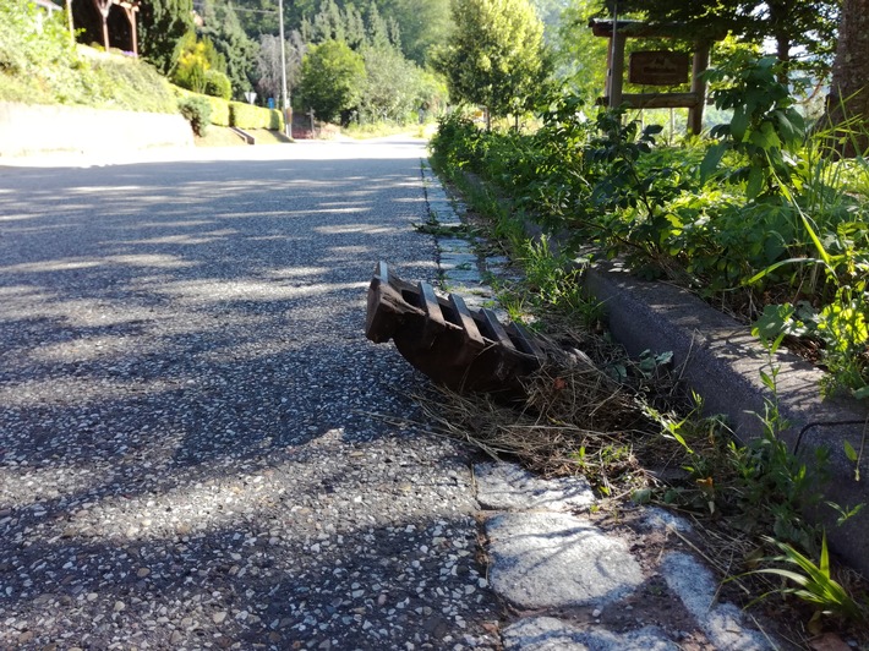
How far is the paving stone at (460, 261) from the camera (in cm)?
445.3
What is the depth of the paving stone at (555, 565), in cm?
144.2
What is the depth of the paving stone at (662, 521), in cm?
159.8
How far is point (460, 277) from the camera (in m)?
4.027
